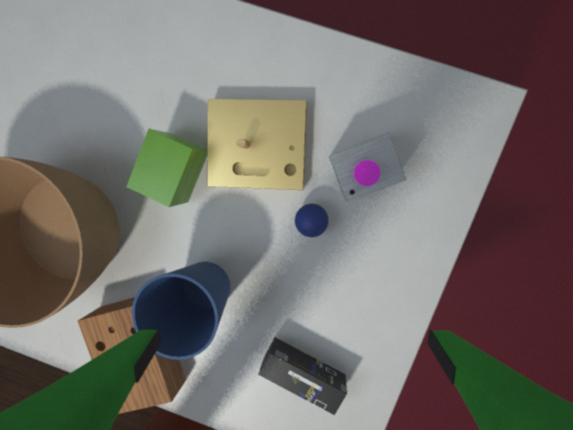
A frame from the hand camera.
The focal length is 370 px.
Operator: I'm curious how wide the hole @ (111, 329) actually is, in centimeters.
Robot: 1
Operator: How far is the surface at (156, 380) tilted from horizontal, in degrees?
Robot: 0
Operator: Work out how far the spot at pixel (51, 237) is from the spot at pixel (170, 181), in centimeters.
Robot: 21
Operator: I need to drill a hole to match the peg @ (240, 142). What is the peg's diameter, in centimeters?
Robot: 1
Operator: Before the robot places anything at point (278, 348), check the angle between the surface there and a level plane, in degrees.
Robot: 90
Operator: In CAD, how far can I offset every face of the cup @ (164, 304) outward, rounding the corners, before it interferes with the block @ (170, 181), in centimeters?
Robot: 7
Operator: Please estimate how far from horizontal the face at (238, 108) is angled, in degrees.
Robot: 0
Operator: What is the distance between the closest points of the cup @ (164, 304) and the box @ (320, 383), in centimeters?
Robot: 7
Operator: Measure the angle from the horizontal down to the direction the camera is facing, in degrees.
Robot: 80
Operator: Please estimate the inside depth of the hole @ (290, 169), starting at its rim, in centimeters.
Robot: 2
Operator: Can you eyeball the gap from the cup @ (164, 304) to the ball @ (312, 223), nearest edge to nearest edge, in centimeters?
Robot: 11
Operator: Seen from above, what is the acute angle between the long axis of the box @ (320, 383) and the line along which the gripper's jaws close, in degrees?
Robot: 27
